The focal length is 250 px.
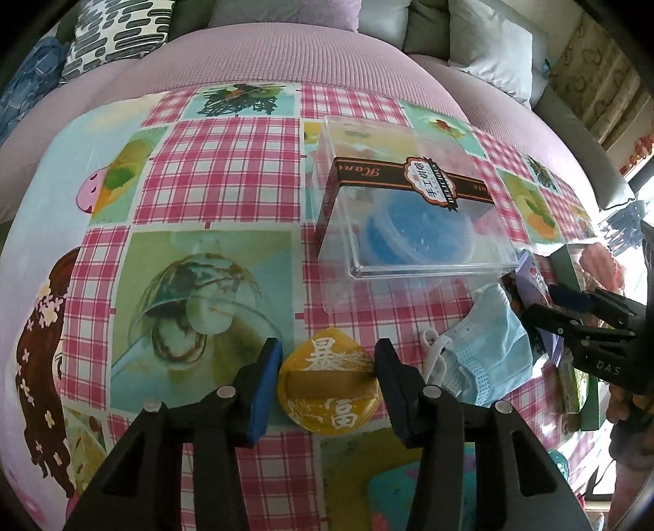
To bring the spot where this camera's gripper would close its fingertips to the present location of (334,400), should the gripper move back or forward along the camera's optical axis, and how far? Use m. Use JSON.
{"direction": "back", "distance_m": 0.025}

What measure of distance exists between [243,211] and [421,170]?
4.35 inches

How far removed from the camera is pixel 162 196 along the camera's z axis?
0.145 m

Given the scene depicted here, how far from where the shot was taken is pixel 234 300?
13.2 centimetres

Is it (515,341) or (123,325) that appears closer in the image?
(123,325)

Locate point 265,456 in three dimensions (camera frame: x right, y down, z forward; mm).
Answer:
(-31, 91, 104)

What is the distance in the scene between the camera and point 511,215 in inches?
8.51

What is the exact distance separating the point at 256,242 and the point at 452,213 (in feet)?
0.363

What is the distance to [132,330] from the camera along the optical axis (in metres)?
0.112

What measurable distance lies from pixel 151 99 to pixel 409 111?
32.5 centimetres

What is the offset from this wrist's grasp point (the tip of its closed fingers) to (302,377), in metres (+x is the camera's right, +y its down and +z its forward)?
(-0.010, 0.008, -0.023)

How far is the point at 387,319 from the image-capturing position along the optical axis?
147 millimetres

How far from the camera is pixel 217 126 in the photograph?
181mm

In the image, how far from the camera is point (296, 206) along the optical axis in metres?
0.163

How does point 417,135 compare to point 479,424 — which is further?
point 417,135

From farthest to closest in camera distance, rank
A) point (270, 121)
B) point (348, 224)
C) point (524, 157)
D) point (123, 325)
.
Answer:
point (524, 157)
point (270, 121)
point (123, 325)
point (348, 224)

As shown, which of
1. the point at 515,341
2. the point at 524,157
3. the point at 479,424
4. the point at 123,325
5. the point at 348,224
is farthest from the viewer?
the point at 524,157

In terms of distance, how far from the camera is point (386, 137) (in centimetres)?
11.5

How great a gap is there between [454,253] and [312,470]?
129 millimetres

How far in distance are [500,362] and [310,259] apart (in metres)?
0.137

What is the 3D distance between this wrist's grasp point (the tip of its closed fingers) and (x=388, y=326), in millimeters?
41

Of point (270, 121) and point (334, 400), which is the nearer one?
point (334, 400)

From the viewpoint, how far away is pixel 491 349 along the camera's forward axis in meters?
0.127

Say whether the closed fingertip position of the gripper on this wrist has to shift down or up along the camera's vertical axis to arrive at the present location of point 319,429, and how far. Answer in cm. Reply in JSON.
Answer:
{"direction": "down", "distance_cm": 3.3}

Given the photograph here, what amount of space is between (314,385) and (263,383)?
0.031m

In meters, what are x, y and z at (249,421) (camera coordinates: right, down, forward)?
(-0.023, 0.043, 0.065)

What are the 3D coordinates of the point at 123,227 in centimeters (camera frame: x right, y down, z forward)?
(-14.2, -3.8, 13.1)
